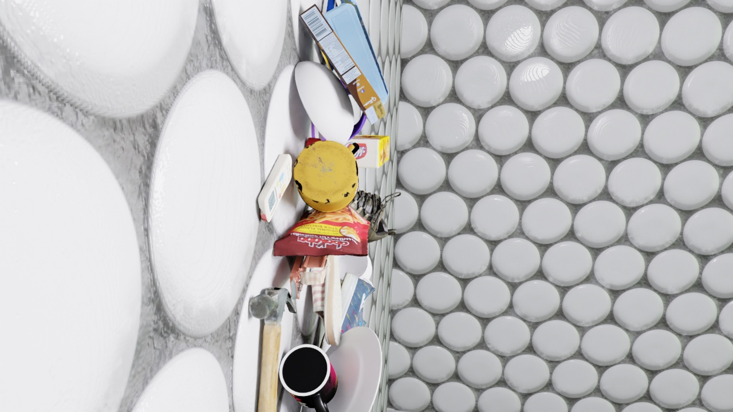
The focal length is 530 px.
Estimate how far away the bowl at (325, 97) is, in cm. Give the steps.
Edge pixels: (301, 61), (345, 144)
True span across the view ≈ 15.2 cm
Apparent span = √((345 - 301)² + (144 - 61)²) = 94 px
Distance from the camera = focal length × true span / apparent span = 530 × 15.2 / 94 = 85.7 cm
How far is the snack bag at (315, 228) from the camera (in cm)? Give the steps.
Edge pixels: (274, 243), (367, 243)
True span across the view ≈ 15.1 cm
Apparent span = 367 - 274 = 93 px
Distance from the camera = focal length × true span / apparent span = 530 × 15.1 / 93 = 86.1 cm
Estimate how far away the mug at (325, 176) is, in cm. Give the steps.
Edge pixels: (325, 140), (325, 212)
True span across the view ≈ 11.1 cm
Apparent span = 212 - 140 = 72 px
Distance from the camera = focal length × true span / apparent span = 530 × 11.1 / 72 = 81.7 cm
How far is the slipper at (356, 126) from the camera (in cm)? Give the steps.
Edge pixels: (348, 94), (311, 133)
True span across the view ≈ 11.0 cm
Apparent span = √((348 - 311)² + (133 - 94)²) = 54 px
Distance from the camera = focal length × true span / apparent span = 530 × 11.0 / 54 = 108.0 cm
